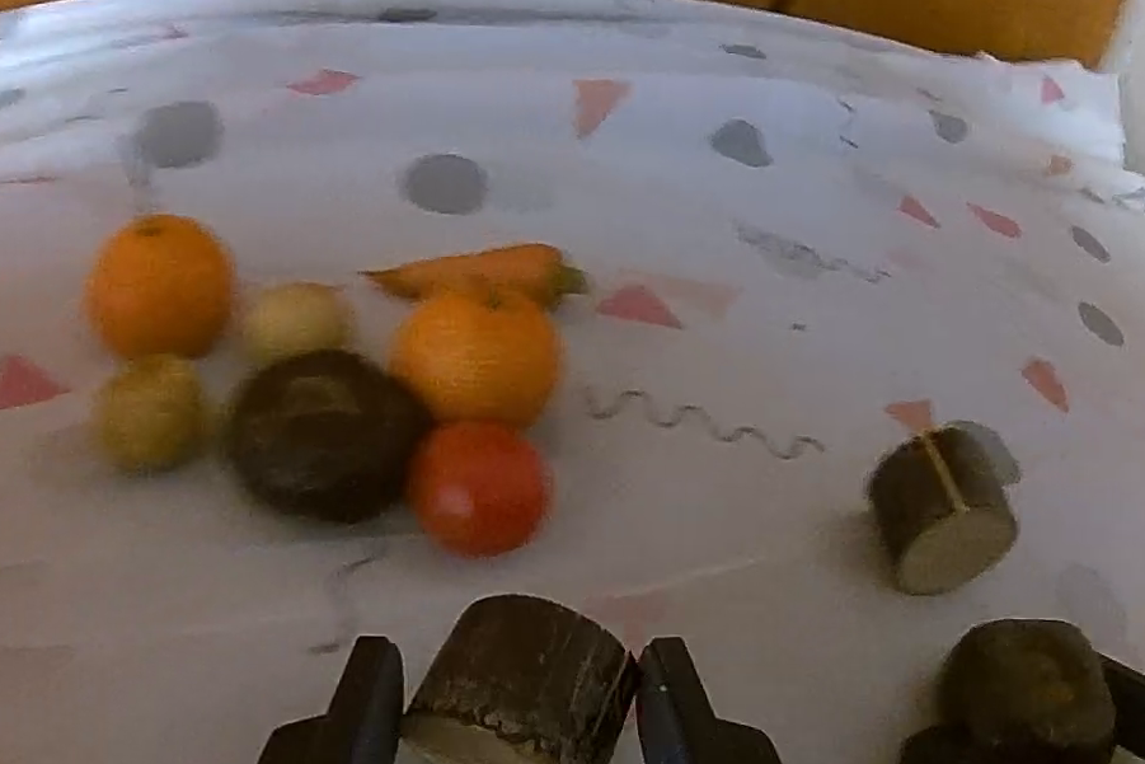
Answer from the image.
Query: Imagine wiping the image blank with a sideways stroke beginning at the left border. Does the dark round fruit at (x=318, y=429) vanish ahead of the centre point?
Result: Yes.
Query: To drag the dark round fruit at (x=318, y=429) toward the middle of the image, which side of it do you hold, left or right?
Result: Right.
